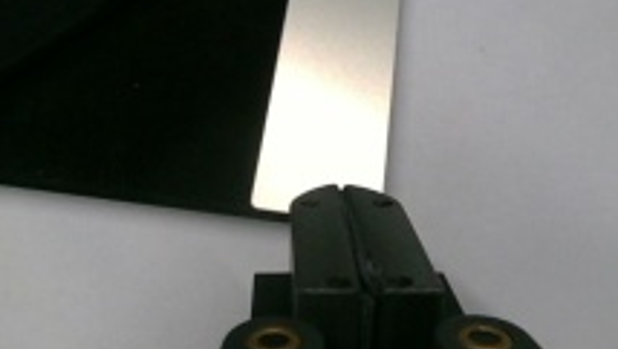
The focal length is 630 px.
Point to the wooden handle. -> I don't see any wooden handle in this image.
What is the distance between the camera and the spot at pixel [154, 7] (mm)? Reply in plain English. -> The range from the camera to the spot at pixel [154, 7] is 164 millimetres.
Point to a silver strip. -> [342, 21]
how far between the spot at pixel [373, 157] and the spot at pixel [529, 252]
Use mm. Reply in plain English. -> From the spot at pixel [373, 157] to the spot at pixel [529, 252] it is 41 millimetres.
